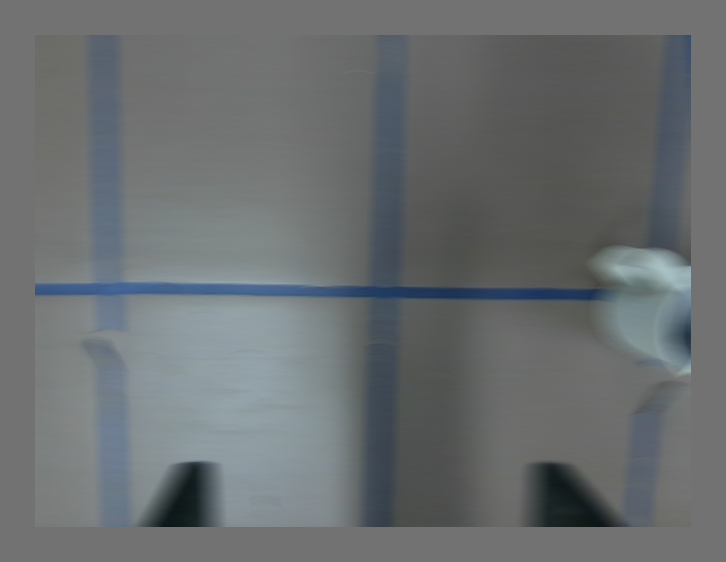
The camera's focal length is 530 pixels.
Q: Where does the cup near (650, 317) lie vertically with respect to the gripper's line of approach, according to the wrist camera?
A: 0.7 centimeters up.
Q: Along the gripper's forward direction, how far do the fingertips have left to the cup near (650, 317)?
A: 23.4 centimeters from the fingertips.
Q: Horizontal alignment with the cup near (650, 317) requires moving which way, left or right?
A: Looks like right.
